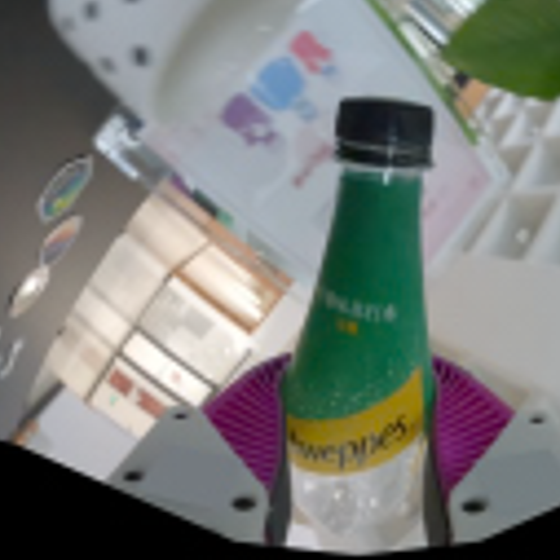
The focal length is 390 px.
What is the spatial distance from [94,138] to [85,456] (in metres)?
3.20

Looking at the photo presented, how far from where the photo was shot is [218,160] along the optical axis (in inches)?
11.37

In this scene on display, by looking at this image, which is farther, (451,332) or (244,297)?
(244,297)

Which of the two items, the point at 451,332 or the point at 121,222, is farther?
the point at 451,332

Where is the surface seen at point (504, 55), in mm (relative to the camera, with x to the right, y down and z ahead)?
(308, -310, 405)

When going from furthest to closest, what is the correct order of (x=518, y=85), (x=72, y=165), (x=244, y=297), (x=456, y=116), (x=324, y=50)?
(x=244, y=297), (x=518, y=85), (x=456, y=116), (x=324, y=50), (x=72, y=165)

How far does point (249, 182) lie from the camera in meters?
0.30

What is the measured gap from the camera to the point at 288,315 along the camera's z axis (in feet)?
26.25

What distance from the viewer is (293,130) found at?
289 mm

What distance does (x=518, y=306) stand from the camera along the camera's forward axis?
3100 mm

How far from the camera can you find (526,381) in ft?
8.28

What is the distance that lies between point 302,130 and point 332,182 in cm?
5.4

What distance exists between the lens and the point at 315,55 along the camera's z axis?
264 mm

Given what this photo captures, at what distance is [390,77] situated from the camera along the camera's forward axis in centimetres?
28.7

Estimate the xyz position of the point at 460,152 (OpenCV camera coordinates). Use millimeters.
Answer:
(177, -124, 336)

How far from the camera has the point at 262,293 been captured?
809.6cm

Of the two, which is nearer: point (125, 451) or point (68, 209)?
point (68, 209)

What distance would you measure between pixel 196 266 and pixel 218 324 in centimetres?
129.1

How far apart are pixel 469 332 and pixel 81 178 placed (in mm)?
3900

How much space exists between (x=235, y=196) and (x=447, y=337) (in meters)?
3.99

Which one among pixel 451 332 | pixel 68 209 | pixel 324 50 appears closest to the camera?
pixel 324 50

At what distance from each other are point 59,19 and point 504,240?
5.16m

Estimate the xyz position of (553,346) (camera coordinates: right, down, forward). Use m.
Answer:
(2.081, 0.631, 2.457)
